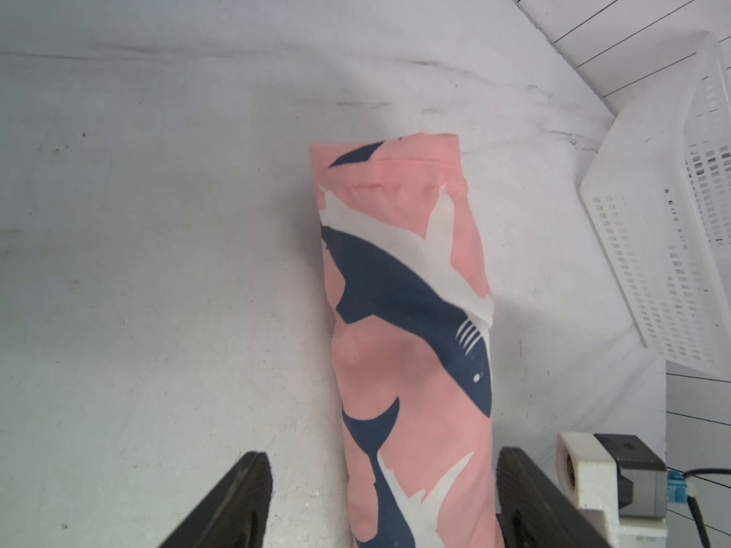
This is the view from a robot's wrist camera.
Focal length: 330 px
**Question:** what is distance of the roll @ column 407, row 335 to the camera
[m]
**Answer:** It's roughly 0.147 m from the lens.

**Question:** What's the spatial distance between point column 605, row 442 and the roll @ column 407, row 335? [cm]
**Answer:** About 14.6 cm, straight-line.

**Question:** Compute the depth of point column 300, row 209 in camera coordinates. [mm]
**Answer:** It's roughly 199 mm from the lens.

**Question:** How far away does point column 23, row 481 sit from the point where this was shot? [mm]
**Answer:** Depth: 130 mm.

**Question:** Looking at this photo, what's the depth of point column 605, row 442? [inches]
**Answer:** Its depth is about 7.6 in.

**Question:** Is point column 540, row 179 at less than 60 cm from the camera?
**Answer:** Yes.

